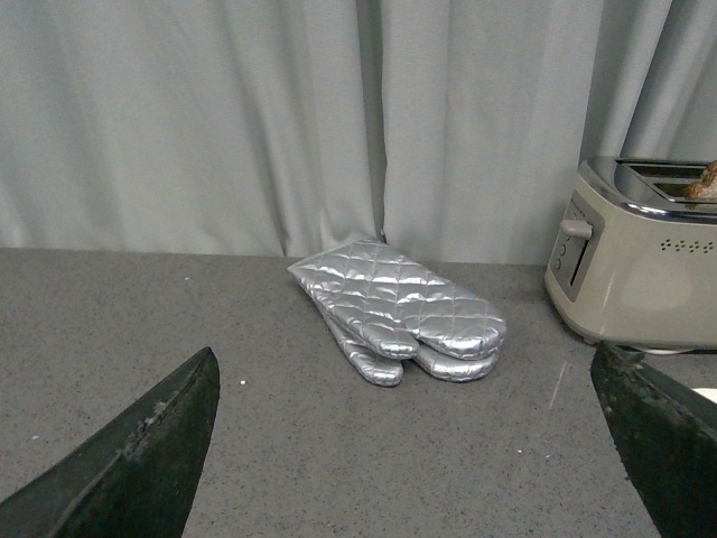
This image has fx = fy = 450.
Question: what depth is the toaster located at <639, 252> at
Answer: Depth: 17.7in.

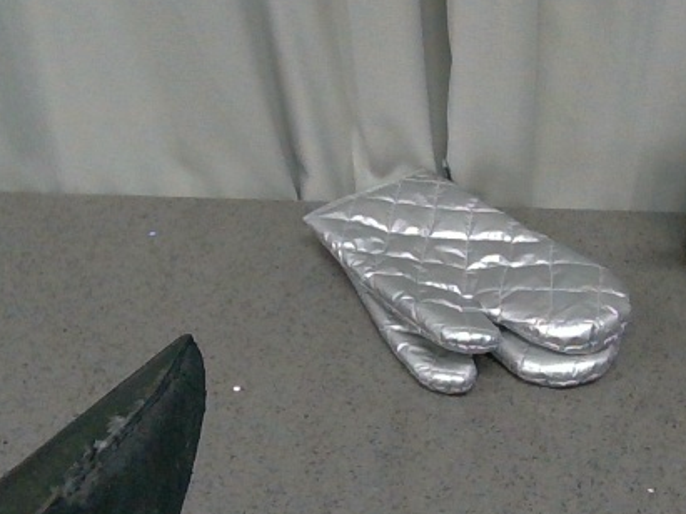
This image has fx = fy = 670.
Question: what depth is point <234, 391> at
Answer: Depth: 19.0in.

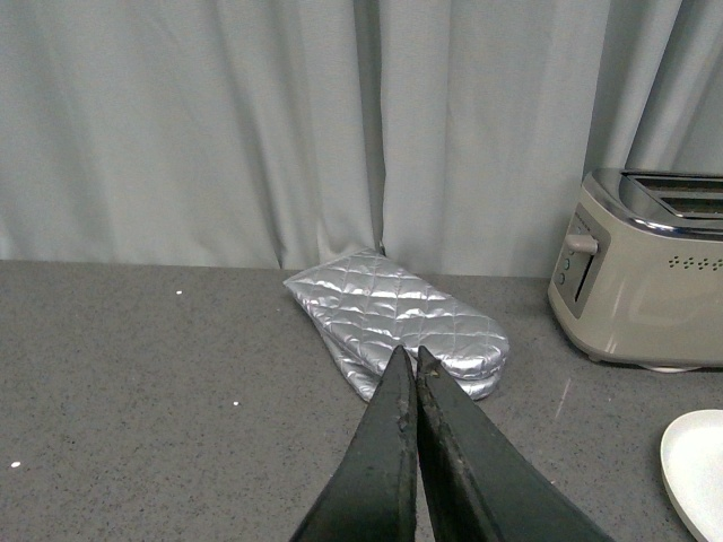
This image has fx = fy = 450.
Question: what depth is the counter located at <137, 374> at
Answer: Depth: 19.1in.

